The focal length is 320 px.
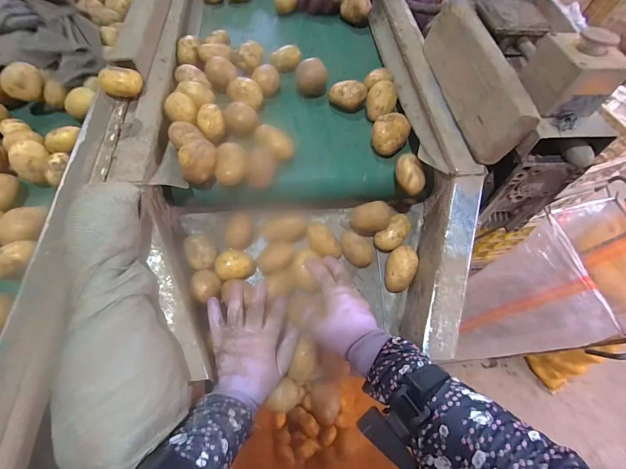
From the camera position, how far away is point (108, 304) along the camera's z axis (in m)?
0.306

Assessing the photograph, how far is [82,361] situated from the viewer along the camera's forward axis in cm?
28.3

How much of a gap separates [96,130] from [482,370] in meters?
1.417

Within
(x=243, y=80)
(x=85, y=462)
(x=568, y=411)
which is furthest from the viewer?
(x=568, y=411)

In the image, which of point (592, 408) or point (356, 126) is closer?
point (356, 126)

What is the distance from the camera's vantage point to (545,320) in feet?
2.597

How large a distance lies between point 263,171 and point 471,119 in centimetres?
31.1

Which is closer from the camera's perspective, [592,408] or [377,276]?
[377,276]

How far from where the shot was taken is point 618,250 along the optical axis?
31.00 inches

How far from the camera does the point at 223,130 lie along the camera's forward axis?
48.0 centimetres

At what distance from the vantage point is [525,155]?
42.1 cm

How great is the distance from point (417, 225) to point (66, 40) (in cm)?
66.4

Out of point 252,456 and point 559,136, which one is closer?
point 559,136

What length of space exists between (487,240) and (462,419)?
3.776ft

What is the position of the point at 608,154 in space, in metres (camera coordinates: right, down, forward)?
(1.016, -0.277, 1.116)

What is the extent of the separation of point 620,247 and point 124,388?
104.2 cm

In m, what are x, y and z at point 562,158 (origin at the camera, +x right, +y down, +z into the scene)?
(0.327, -0.100, 0.423)

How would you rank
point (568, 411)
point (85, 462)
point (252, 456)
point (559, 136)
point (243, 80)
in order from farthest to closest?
point (568, 411)
point (252, 456)
point (243, 80)
point (559, 136)
point (85, 462)

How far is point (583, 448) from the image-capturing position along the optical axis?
1.154 metres

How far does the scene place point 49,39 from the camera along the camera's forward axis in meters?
0.511

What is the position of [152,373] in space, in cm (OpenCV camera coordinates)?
(-15.3, 13.2, 30.0)

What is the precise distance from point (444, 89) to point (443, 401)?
17.98 inches

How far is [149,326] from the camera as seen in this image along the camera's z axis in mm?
325
